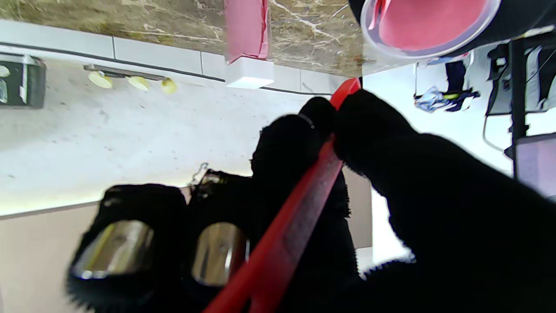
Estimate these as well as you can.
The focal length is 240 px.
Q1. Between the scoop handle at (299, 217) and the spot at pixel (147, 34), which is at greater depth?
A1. The spot at pixel (147, 34)

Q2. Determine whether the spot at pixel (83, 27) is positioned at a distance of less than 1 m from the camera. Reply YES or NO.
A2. YES

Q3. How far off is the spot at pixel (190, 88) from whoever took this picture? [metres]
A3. Approximately 0.687 m

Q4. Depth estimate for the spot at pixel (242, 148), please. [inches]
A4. Approximately 30.1 in

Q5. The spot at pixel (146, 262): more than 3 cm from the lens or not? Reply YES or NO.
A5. YES

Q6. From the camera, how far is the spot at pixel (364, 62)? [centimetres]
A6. Approximately 74.3 cm

